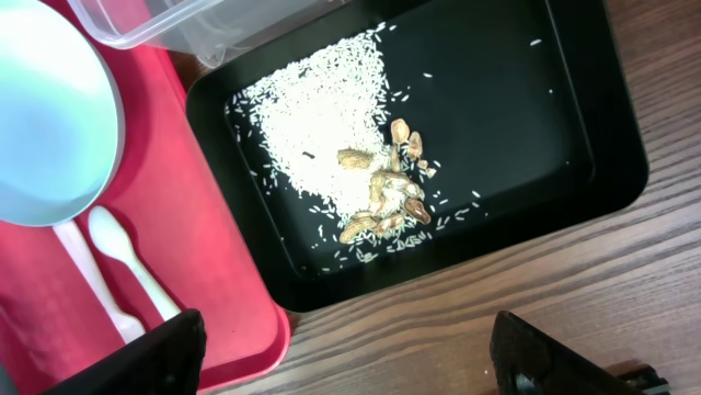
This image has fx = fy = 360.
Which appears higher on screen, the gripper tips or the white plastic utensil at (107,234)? The white plastic utensil at (107,234).
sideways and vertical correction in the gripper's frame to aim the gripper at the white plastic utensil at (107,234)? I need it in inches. Left by 8.3in / down by 3.4in.
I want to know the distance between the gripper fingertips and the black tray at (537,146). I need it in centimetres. 22.6cm.
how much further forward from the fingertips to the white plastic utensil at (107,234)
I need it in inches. 7.7in.
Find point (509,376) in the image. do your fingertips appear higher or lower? Higher.
